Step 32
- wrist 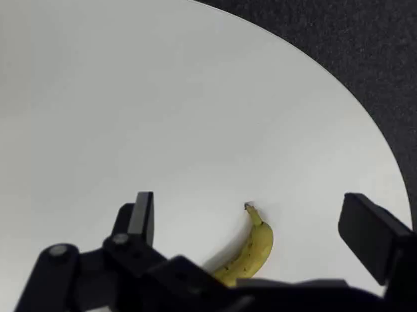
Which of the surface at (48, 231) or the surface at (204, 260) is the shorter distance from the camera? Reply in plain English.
That would be the surface at (48, 231).
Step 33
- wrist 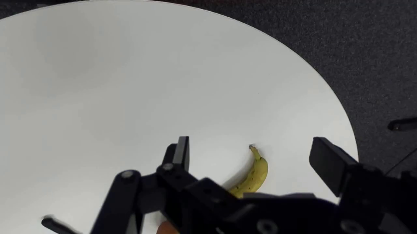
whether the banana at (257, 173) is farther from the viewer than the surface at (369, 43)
No.
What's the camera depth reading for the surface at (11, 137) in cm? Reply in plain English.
Somewhere near 43.0 cm.
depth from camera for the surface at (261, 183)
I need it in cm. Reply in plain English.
53.0 cm, roughly.
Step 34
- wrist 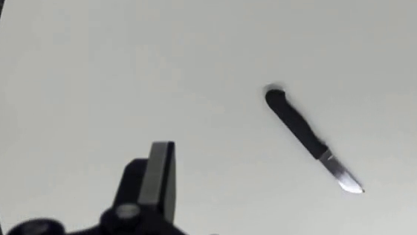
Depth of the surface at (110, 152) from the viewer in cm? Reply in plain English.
63.1 cm.
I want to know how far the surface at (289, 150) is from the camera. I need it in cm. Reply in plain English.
The depth is 61.5 cm.
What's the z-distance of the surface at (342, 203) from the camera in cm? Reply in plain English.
That's 63.5 cm.
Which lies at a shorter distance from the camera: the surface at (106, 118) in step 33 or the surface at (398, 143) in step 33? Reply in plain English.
Going with the surface at (106, 118) in step 33.
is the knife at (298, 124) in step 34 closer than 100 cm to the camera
Yes.
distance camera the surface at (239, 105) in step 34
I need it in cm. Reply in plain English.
Depth: 59.9 cm.
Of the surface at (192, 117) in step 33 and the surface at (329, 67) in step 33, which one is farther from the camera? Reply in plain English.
The surface at (329, 67) in step 33, by depth.
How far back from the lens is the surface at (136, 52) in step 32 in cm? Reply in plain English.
Roughly 40.8 cm.
